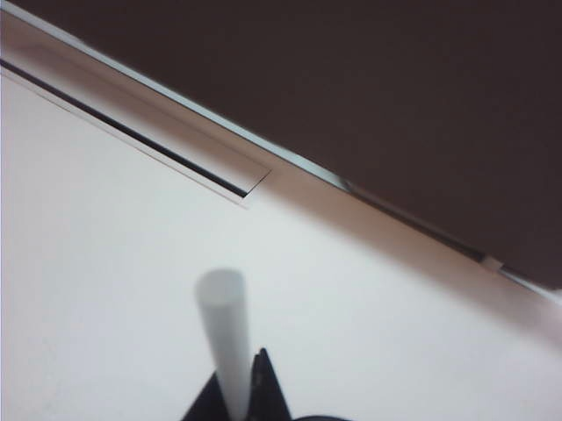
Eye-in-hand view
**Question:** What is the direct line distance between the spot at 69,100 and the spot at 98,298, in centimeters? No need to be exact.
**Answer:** Straight line: 30 cm.

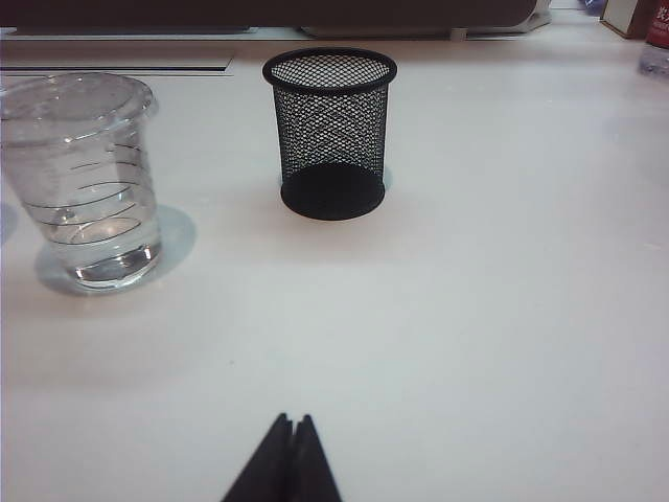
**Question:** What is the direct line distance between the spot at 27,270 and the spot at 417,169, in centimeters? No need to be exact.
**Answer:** Straight line: 30 cm.

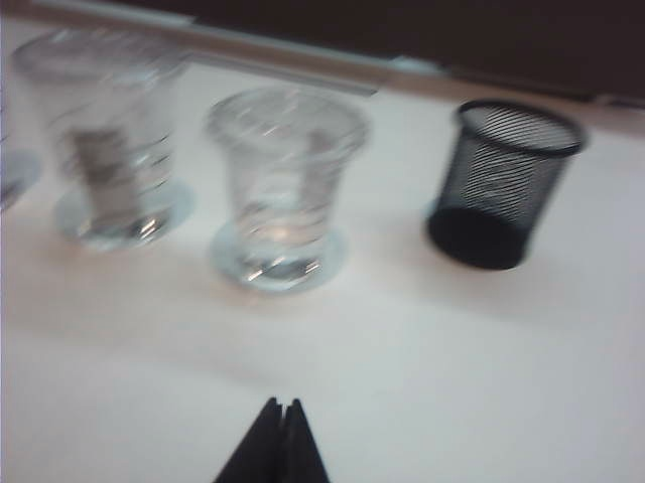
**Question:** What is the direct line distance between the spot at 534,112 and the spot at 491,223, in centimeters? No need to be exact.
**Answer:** Straight line: 9 cm.

